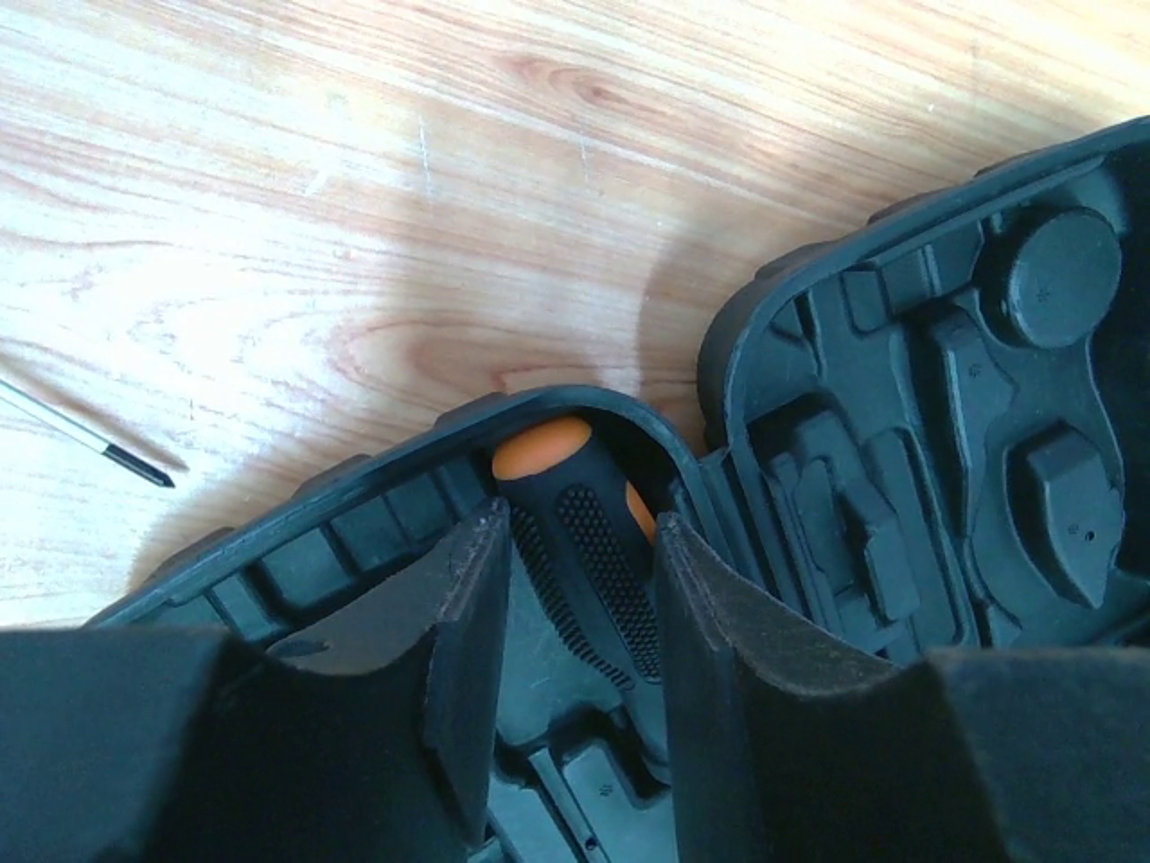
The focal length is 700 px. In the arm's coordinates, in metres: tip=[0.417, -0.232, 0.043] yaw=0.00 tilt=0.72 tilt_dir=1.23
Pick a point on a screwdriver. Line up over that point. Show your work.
Screwdriver: at (9, 394)
Where the gripper would land: (582, 525)
Error right in the image ≈ -0.113 m
Error up in the image ≈ 0.026 m
Image right, in the arm's axes = (cos(yaw), sin(yaw)) = (cos(0.00), sin(0.00)) = (1.000, 0.000)
Image up, in the arm's axes = (-sin(yaw), cos(yaw)) = (0.000, 1.000)
Move = error right × image right + error up × image up = -0.113 × (1.000, 0.000) + 0.026 × (0.000, 1.000) = (-0.113, 0.026) m
Target = tip + move = (0.417, -0.232) + (-0.113, 0.026) = (0.304, -0.206) m
Length of the move = √((-0.113)² + 0.026²) = 0.116 m
Lined up already (within 0.02 m)? 0.116 ≥ 0.02, so no
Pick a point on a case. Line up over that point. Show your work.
Case: at (924, 471)
Where the gripper would land: (582, 525)
Error right in the image ≈ 0.090 m
Error up in the image ≈ 0.005 m
Image right, in the arm's axes = (cos(yaw), sin(yaw)) = (cos(0.00), sin(0.00)) = (1.000, 0.000)
Image up, in the arm's axes = (-sin(yaw), cos(yaw)) = (0.000, 1.000)
Move = error right × image right + error up × image up = 0.090 × (1.000, 0.000) + 0.005 × (0.000, 1.000) = (0.090, 0.005) m
Target = tip + move = (0.417, -0.232) + (0.090, 0.005) = (0.507, -0.227) m
Length of the move = √(0.090² + 0.005²) = 0.090 m
Lined up already (within 0.02 m)? 0.090 ≥ 0.02, so no
